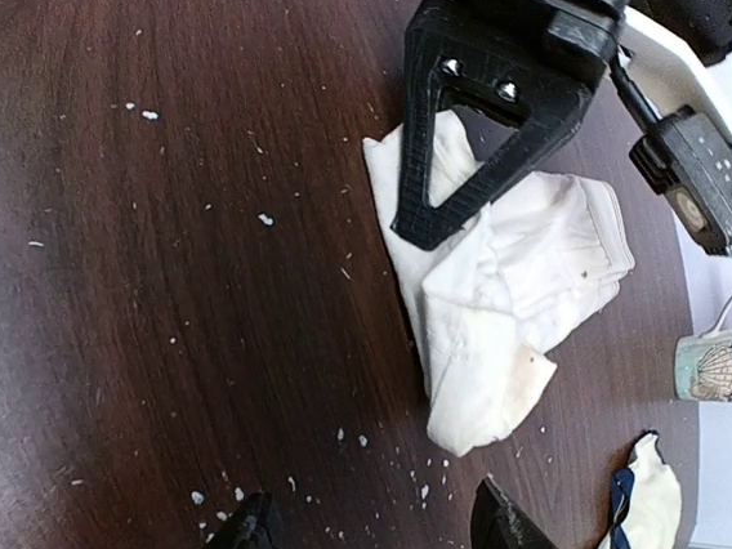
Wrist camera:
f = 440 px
How far does the camera sit from point (474, 10)?
A: 32 mm
B: 62 mm
C: 16 mm
D: 122 mm
=> D: 122 mm
How far apart, point to point, are point (597, 4) and point (347, 237)?
A: 326 mm
B: 556 mm
C: 112 mm
D: 191 mm
=> C: 112 mm
Camera-to-point (597, 4) range?
A: 92 mm
B: 186 mm
=> A: 92 mm
